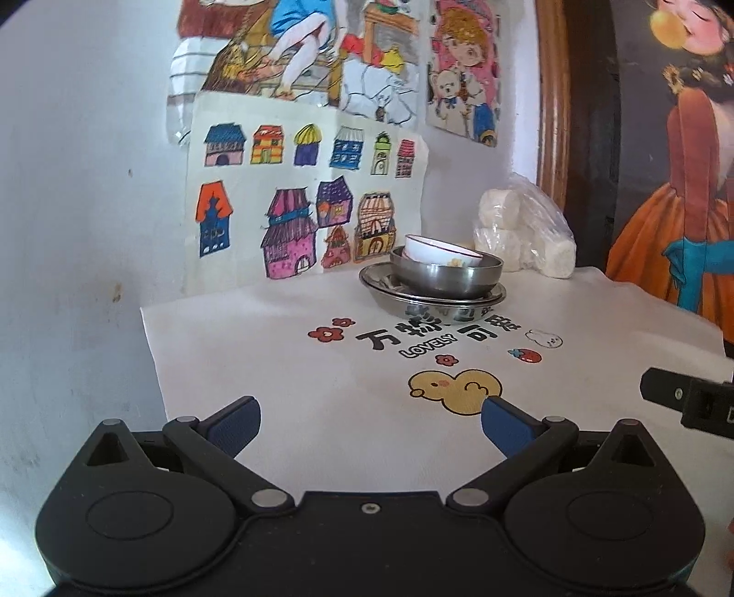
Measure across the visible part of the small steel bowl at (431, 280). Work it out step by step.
Real span ≈ 11.2 cm
Opposite edges: (394, 269), (499, 278)
Span in pixels = √((499 - 394)² + (278 - 269)²) = 105 px
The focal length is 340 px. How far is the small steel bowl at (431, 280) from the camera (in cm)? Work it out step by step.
Distance = focal length × real span / span in pixels = 340 × 11.2 / 105 = 36.3 cm
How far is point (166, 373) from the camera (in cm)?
23.2
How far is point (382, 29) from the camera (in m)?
0.38
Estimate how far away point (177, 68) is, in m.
0.24
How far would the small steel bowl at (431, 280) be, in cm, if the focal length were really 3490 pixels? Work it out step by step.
Distance = focal length × real span / span in pixels = 3490 × 11.2 / 105 = 372.3 cm
